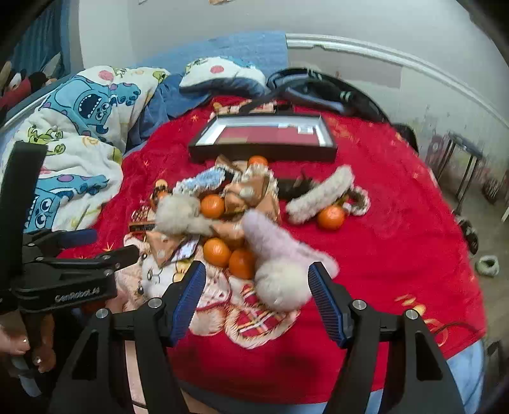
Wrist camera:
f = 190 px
Measure the width of the small orange tangerine from the image. (in cm) -> 3.1
Which of these two is further from the camera: the red plush blanket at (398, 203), the small orange tangerine? -> red plush blanket
how far is it the small orange tangerine at (217, 252) to the red plush blanket
(in cm) -> 26.0
